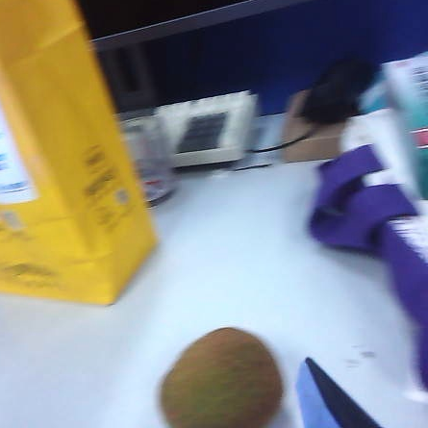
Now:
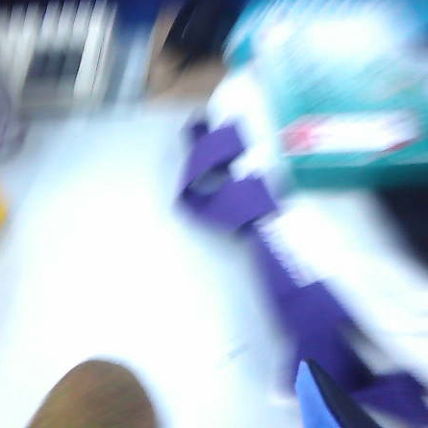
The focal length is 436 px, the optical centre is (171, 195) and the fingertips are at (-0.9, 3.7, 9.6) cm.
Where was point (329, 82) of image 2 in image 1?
out of view
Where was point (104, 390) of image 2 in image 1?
[236, 342]
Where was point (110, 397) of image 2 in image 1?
[240, 348]
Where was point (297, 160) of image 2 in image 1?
out of view
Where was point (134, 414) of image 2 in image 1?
[260, 366]
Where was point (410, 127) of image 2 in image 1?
out of view
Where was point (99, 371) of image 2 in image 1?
[233, 333]
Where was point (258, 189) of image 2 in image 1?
[392, 192]
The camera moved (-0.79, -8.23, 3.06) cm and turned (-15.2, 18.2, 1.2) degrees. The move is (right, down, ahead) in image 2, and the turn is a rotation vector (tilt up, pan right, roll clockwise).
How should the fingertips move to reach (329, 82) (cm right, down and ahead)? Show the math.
Match in image 1: out of view, so can't triangulate
Depth: about 29.9 cm
Right of the camera = (x - centre x) * depth / focal length = (329 - 171) * 29.9 / 436 = 10.8 cm
Down from the camera = (y - centre y) * depth / focal length = (82 - 195) * 29.9 / 436 = -7.7 cm
Offset = (right, down, depth) - fingertips = (10.8, -7.7, 29.9) - (-0.9, 3.7, 9.6) = (11.7, -11.4, 20.3) cm
Between the fingers? no
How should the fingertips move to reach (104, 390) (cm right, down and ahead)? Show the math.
Match in image 1: (236, 342)
Lens distortion: small
Corrected for the turn = (236, 342) rotated by (15.2, -18.2, -1.2) degrees = (97, 221)
Disparity in y = 221 - 390 = -169 px
Pixels from centre = 221 - 195 = 26 px
Depth = (focal length * move down - pixels from centre * move ahead) / disparity = (436 * (-8.23) - 26 * 3.06) / (-169) = (-3588.28 - 79.56) / (-169) = -3667.84 / (-169) = 21.7 cm
Right of the camera = (x - centre x) * depth / focal length = (104 - 171) * 21.7 / 436 = -3.3 cm
Down from the camera = (y - centre y) * depth / focal length = (390 - 195) * 21.7 / 436 = 9.7 cm
Offset = (right, down, depth) - fingertips = (-3.3, 9.7, 21.7) - (-0.9, 3.7, 9.6) = (-2.4, 6.0, 12.1) cm
Between the fingers? no
